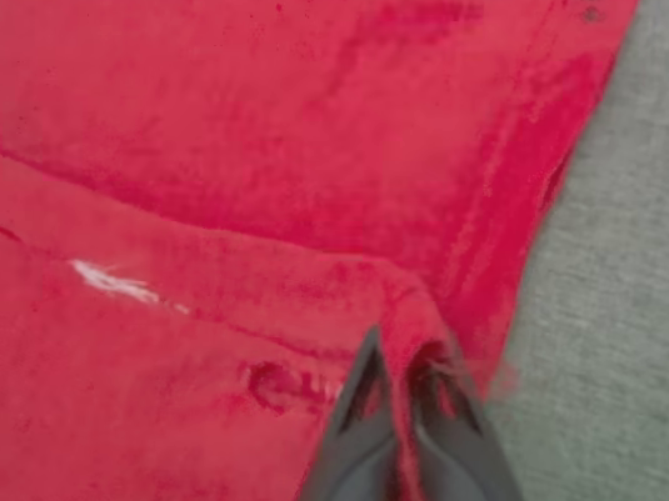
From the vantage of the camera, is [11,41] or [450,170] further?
[11,41]

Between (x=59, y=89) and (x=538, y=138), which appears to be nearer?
(x=538, y=138)

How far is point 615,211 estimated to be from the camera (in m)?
0.121

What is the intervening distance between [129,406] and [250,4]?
96 mm

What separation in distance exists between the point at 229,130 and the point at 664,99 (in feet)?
0.315

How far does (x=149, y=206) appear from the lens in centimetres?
13.8

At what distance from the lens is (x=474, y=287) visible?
0.387ft

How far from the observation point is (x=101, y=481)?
0.387 feet

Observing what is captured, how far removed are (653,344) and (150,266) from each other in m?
0.102

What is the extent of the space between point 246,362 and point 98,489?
1.45 inches

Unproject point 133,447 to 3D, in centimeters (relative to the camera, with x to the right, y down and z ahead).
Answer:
(-3.9, 3.8, 11.9)

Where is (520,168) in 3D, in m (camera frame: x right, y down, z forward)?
(0.039, -0.017, 0.126)

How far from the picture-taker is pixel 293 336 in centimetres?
11.9

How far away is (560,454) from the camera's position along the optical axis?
10.6 cm

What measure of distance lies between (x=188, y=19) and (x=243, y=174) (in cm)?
4.5

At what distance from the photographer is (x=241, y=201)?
0.440 ft

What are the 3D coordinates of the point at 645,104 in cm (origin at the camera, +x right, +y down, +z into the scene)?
(6.8, -3.2, 13.0)

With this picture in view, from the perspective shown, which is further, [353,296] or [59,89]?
[59,89]

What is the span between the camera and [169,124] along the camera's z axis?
0.476ft

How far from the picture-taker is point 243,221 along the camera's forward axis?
13.2 centimetres
